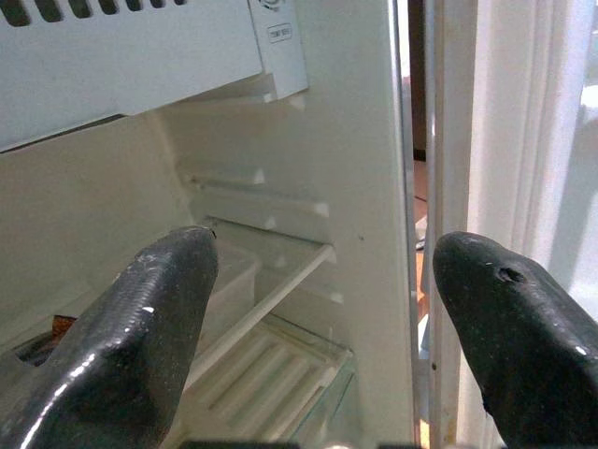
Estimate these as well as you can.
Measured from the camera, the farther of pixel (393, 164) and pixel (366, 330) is pixel (366, 330).
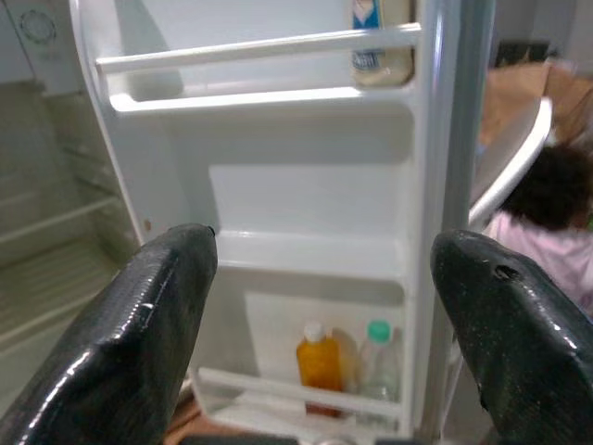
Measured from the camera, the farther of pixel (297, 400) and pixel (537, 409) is pixel (297, 400).
